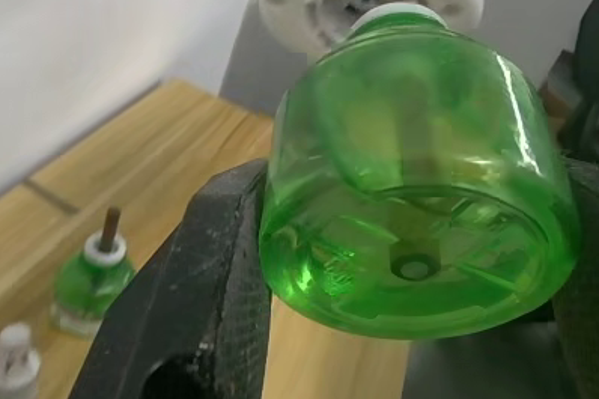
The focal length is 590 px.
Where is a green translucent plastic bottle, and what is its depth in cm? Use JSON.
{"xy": [420, 214], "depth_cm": 7.5}
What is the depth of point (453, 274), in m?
0.084
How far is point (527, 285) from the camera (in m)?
0.084
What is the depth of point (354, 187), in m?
0.073
